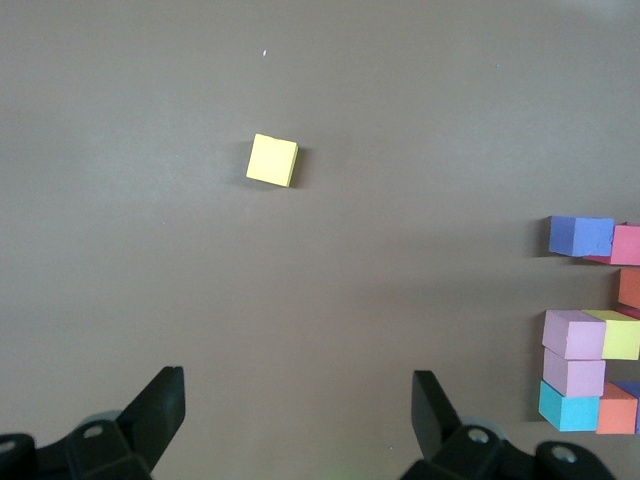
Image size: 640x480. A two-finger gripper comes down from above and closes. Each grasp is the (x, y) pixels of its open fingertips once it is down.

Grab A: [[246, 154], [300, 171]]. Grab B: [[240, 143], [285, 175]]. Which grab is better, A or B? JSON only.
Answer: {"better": "A", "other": "finger_hits_object"}

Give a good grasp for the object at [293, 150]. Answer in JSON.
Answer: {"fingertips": [[247, 155], [300, 168]]}

